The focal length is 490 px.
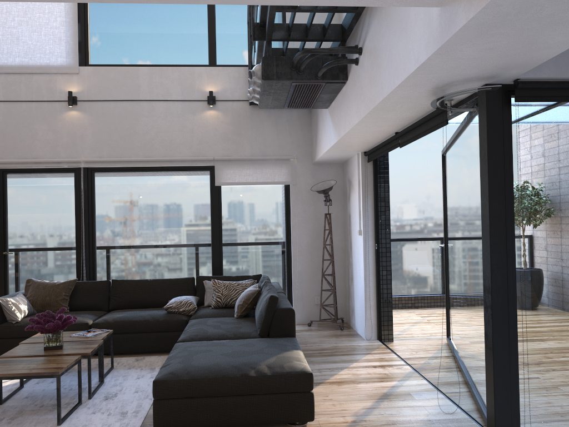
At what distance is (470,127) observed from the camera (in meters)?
3.50

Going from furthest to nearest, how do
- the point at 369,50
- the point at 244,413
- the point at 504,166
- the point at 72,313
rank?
the point at 72,313 > the point at 369,50 > the point at 244,413 > the point at 504,166

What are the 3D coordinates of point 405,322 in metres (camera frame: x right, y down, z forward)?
(1.58, 1.32, 6.42)

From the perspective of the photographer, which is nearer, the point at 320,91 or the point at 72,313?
the point at 320,91

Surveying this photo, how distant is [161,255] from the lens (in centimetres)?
626

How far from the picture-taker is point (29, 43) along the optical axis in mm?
6062

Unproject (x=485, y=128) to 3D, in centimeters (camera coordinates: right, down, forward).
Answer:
(115, -53, 283)

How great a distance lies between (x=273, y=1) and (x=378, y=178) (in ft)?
11.5

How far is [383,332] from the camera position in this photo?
539 centimetres

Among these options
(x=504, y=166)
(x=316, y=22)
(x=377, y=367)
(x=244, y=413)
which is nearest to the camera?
(x=504, y=166)

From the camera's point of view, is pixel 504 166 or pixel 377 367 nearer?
pixel 504 166

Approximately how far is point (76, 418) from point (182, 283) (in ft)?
8.19

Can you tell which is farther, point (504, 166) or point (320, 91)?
point (320, 91)

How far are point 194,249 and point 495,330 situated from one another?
421 cm

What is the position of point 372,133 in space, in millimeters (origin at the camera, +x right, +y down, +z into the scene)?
(769, -762, 4300)

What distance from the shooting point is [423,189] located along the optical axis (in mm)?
42081

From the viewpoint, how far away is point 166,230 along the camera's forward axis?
6.26 metres

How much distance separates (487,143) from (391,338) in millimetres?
3100

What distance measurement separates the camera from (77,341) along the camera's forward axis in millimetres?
4047

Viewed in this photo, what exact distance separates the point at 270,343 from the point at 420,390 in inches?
46.5

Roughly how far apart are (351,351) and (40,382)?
281 cm

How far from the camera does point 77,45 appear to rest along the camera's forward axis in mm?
6109

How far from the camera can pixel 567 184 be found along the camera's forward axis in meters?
2.89
